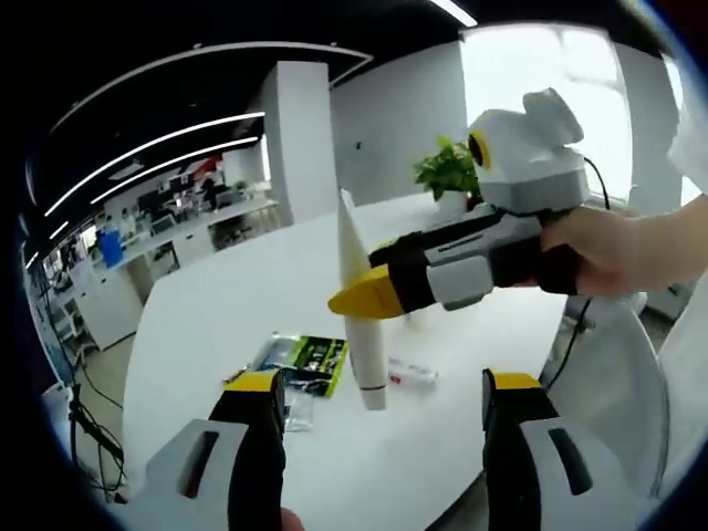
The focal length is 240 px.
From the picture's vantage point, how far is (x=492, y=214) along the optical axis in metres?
0.149

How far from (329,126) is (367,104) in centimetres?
70.0

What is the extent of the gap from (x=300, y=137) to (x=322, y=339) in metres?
2.699

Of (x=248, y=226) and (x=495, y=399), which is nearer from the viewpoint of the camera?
(x=495, y=399)

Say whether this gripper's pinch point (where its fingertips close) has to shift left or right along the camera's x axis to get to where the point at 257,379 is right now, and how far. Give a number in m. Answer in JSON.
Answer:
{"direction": "left", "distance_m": 0.053}

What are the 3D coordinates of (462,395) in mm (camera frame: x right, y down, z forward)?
(116, 166, 271)

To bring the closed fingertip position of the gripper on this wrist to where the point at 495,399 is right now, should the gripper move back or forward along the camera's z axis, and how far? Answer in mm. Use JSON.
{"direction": "back", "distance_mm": 44}

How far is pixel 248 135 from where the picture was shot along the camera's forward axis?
4.197m

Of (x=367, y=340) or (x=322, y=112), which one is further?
(x=322, y=112)

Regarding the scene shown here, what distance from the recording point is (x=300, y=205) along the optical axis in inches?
105.57

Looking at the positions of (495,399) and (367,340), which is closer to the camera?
(495,399)

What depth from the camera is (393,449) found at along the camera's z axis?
21.5 cm

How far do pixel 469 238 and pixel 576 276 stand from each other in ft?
0.294

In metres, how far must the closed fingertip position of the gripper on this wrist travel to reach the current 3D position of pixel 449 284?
0.060

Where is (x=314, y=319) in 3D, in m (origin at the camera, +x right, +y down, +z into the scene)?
(-0.124, 0.092, 0.449)

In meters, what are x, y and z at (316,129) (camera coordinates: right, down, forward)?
(-0.735, -1.739, 2.402)

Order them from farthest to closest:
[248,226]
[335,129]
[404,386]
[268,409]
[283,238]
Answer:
1. [335,129]
2. [248,226]
3. [283,238]
4. [404,386]
5. [268,409]

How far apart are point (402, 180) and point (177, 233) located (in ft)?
8.788

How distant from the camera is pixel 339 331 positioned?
0.414m

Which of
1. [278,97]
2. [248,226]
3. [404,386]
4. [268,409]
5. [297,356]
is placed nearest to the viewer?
[268,409]

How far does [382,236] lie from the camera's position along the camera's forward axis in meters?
0.848

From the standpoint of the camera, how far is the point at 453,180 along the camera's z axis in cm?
87.2

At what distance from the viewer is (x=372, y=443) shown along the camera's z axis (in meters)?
0.224

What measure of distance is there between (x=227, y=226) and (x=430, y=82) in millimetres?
3186

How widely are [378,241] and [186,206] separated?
479.7cm

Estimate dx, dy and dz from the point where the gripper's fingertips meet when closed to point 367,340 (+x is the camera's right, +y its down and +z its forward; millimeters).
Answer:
(-4, -5, 30)

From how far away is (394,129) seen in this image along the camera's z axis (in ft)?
8.375
